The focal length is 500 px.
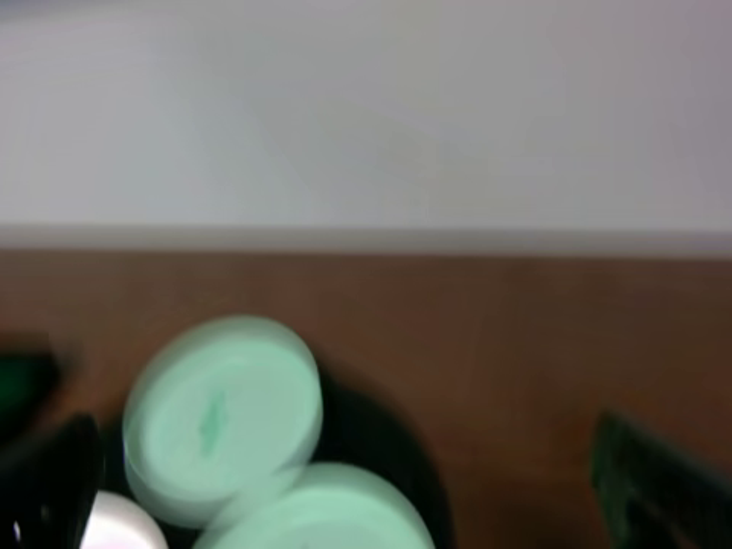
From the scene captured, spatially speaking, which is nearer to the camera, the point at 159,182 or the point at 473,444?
the point at 473,444

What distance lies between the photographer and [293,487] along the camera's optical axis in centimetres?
40.1

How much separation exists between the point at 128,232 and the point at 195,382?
1.259 ft

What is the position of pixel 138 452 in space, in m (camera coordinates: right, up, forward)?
(-0.211, -0.164, 0.445)

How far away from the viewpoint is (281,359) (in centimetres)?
49.7

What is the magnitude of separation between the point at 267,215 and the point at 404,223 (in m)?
0.195

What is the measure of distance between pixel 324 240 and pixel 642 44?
423 millimetres

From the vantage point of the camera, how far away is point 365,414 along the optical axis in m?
0.482

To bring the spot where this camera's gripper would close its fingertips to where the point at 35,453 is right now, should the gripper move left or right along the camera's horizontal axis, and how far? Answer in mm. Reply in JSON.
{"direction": "left", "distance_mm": 46}

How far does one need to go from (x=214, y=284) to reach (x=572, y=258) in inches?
19.09

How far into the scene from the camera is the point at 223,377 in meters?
0.500

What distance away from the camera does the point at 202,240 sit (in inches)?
29.36

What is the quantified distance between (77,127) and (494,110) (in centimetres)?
56.8

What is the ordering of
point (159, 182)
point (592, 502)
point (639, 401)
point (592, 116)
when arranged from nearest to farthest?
1. point (592, 502)
2. point (639, 401)
3. point (592, 116)
4. point (159, 182)

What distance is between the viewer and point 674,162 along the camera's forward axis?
542 mm

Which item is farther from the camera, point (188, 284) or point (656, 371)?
point (188, 284)

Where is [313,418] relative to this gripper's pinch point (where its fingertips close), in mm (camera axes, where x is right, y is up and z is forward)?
(-43, -98, 358)

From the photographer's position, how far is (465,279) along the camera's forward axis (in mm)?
633

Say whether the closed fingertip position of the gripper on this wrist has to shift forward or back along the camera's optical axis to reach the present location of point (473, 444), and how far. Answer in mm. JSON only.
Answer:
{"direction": "forward", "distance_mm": 342}

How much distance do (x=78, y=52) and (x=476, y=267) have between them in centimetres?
58.5

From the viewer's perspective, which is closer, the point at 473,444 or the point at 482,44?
the point at 473,444

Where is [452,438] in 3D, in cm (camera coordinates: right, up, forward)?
(7.6, -14.6, 44.5)

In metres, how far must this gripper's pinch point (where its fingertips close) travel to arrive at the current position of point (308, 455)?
0.360

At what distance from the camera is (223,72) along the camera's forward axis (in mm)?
587

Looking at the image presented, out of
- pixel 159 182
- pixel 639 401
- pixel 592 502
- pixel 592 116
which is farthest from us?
pixel 159 182

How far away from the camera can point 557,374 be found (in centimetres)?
49.1

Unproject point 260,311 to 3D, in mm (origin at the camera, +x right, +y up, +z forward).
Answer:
(-138, -48, 635)
